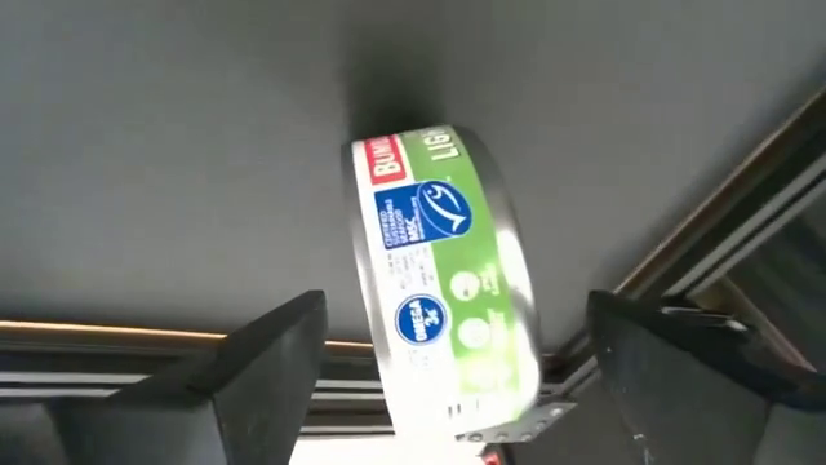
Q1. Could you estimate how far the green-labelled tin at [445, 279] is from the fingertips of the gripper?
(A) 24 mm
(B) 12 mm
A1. (B) 12 mm

